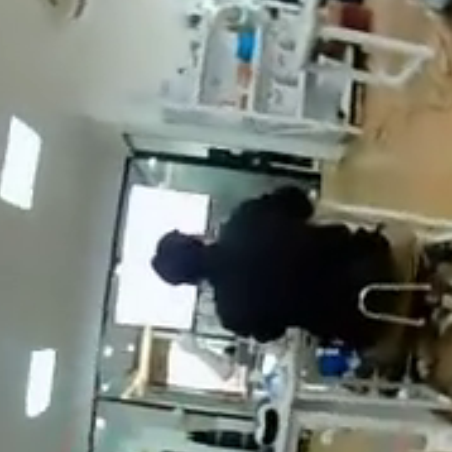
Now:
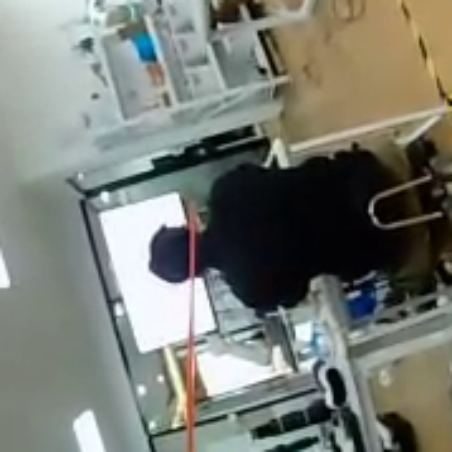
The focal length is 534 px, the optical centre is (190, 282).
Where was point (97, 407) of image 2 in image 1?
[60, 350]
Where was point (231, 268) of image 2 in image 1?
[220, 288]
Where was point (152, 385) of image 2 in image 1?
[120, 350]
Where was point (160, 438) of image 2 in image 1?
[106, 402]
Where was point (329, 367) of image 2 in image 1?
[271, 407]
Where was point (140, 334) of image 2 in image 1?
[123, 305]
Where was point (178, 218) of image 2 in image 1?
[196, 223]
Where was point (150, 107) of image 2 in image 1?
[226, 102]
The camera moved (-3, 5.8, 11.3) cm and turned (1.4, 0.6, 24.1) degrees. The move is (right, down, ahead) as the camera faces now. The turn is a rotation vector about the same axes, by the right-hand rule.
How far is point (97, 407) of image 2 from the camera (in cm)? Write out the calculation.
In image 1: (60, 350)
Lens distortion: small
With the camera's turn undone = (60, 350) rotated by (-1.4, -0.6, -24.1) degrees = (96, 412)
Disparity in y = 412 − 407 = 5 px, too small to triangulate
Depth by eye ≈ 531.7 cm
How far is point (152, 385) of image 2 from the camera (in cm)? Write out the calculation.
In image 1: (120, 350)
Lens distortion: small
With the camera's turn undone = (120, 350) rotated by (-1.4, -0.6, -24.1) degrees = (151, 387)
Disparity in y = 387 − 385 = 2 px, too small to triangulate
Depth by eye ≈ 625.9 cm
